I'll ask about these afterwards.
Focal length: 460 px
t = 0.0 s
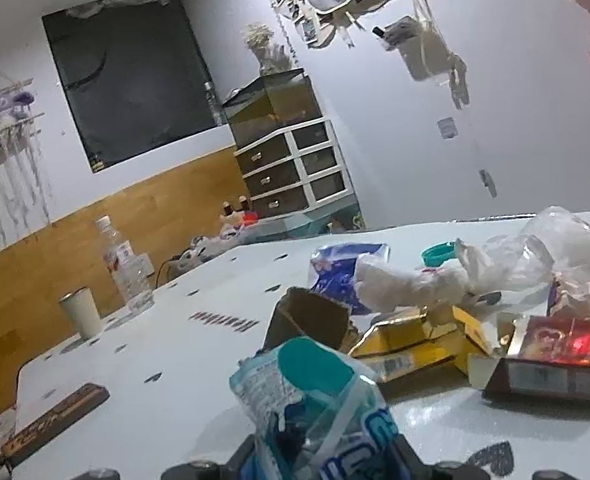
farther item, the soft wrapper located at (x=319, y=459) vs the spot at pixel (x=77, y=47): spot at pixel (x=77, y=47)
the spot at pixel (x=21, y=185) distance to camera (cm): 154.4
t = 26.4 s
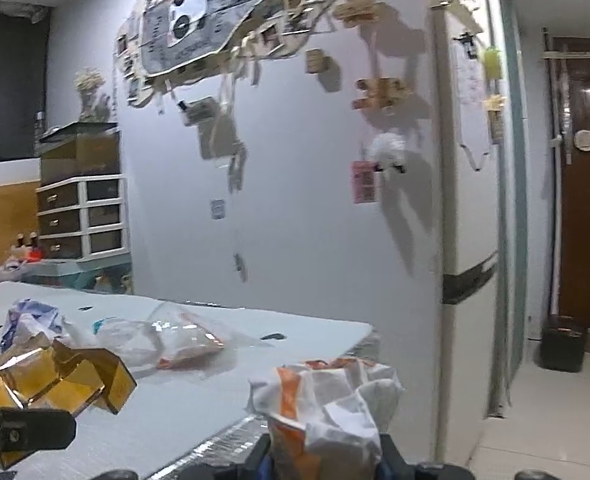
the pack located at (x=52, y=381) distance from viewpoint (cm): 18.9
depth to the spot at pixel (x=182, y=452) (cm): 27.7
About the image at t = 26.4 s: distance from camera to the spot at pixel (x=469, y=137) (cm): 110.5
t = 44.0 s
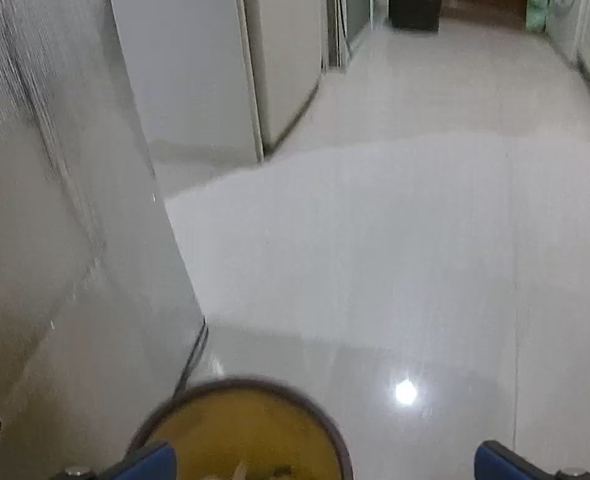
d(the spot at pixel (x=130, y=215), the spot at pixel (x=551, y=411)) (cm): 74.7
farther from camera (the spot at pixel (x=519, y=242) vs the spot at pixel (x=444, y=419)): spot at pixel (x=519, y=242)
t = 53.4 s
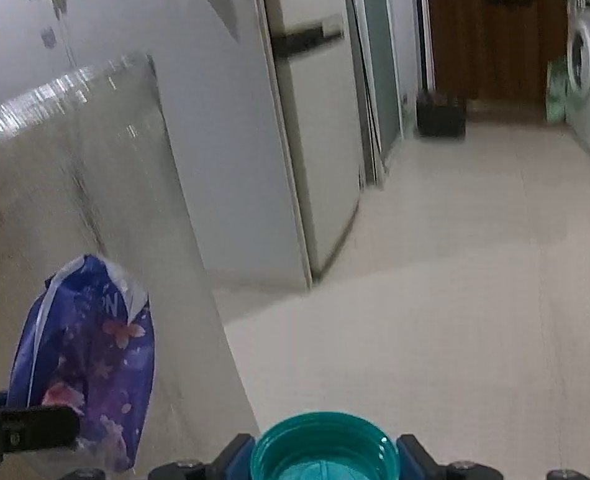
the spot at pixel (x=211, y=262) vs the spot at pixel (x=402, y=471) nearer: spot at pixel (x=402, y=471)
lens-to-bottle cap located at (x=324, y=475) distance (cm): 11.9
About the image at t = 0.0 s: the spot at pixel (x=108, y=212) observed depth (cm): 172.3
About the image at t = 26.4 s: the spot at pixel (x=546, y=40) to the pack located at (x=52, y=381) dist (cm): 305.5
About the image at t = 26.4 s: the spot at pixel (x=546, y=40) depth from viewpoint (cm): 238.6
